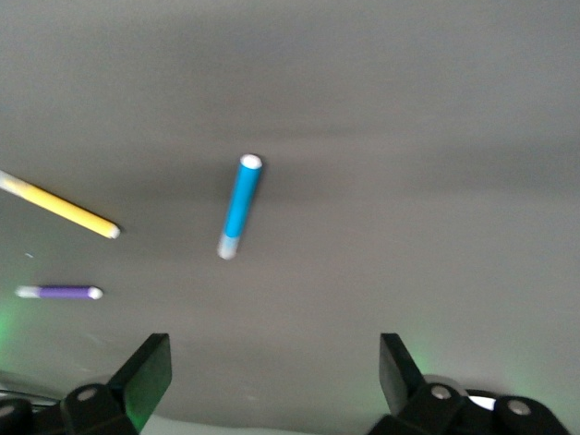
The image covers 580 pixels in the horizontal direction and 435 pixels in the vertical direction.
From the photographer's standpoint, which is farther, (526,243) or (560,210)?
(526,243)

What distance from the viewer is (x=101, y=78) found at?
0.914 feet

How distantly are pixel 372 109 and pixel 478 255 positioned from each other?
0.610 ft

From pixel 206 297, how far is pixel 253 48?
0.320 m

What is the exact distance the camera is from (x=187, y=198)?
1.151ft

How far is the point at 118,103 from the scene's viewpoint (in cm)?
29.1

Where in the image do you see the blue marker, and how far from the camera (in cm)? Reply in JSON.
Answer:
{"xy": [240, 205], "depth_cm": 33.4}

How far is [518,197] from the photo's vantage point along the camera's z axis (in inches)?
11.53

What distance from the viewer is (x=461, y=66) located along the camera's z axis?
0.233 meters

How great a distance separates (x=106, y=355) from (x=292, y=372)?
1.107 feet

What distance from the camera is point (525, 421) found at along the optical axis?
8.9 cm

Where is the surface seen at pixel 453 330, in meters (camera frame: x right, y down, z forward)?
(0.198, 0.137, 0.430)

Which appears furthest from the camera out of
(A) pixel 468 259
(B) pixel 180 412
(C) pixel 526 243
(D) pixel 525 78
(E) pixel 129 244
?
(B) pixel 180 412

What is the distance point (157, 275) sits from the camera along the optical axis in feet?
1.462

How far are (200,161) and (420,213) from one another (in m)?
0.202

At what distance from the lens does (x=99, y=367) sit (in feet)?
2.225

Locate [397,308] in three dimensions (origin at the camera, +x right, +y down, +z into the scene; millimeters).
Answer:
(126, 106, 417)

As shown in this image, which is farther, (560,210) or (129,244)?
(129,244)
